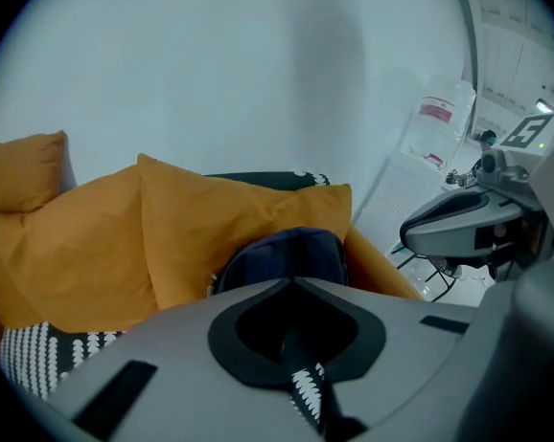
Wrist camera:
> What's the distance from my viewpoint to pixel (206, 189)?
8.1 inches
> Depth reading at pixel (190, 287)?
7.6 inches
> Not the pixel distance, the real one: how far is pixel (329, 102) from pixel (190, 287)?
21.8 inches
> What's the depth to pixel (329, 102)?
13.1 inches
